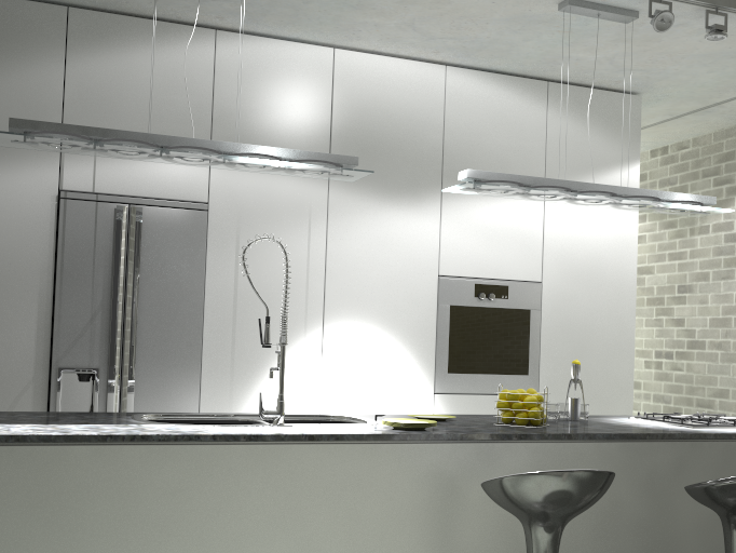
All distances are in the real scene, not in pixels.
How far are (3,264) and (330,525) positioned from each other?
243cm

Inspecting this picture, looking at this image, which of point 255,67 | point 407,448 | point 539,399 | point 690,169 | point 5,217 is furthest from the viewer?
point 690,169

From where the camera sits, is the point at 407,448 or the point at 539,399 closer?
the point at 407,448

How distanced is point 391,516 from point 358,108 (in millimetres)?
2778

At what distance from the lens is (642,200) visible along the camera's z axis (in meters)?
4.58

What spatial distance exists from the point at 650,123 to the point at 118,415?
472cm

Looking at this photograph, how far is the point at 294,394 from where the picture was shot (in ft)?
17.5

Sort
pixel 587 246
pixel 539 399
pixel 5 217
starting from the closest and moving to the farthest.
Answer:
1. pixel 539 399
2. pixel 5 217
3. pixel 587 246

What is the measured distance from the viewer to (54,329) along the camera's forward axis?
16.1ft

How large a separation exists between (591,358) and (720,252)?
1720 millimetres

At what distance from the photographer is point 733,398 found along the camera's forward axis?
677 cm

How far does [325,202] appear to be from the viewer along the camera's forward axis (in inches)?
215

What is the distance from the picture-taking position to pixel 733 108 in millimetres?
6494

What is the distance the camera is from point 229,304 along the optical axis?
17.2 feet

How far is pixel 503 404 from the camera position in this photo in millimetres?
4021

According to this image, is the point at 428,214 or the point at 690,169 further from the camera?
the point at 690,169

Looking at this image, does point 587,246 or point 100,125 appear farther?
point 587,246

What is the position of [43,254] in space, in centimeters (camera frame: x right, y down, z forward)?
(-164, -11, 496)

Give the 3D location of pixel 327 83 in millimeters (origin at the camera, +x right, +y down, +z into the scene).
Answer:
(-228, -1095, 5505)

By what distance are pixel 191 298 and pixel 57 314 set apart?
673mm

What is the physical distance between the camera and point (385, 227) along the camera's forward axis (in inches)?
220

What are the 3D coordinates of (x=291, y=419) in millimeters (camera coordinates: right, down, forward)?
(-333, 628, 4202)

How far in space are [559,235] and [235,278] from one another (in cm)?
206
